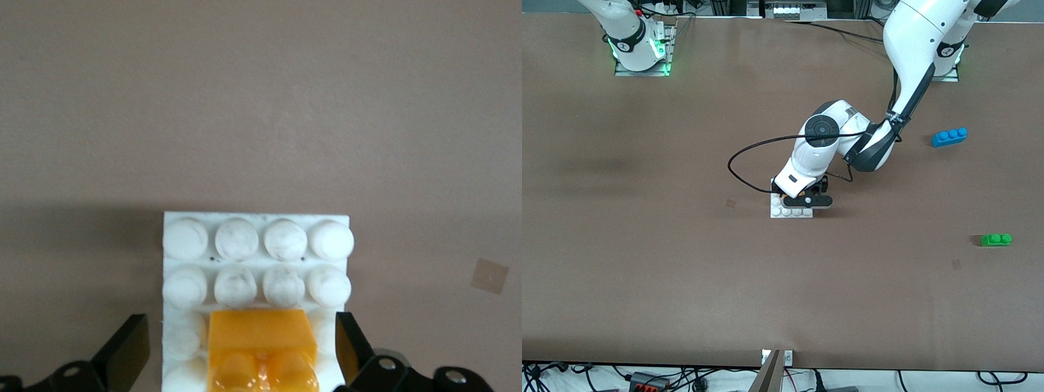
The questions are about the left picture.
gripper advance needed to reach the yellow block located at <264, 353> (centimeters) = 0.6
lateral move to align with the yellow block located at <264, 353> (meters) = right: 0.010
